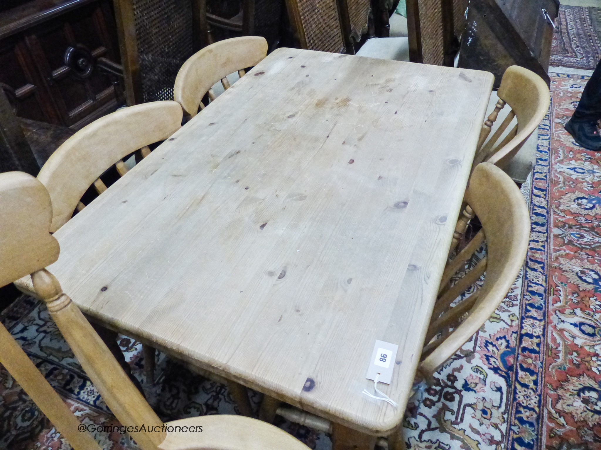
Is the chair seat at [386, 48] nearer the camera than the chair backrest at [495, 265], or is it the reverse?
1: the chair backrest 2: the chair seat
1
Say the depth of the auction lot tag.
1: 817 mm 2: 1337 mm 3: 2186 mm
1
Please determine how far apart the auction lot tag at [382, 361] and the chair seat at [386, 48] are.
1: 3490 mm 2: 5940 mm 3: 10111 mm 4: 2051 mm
4
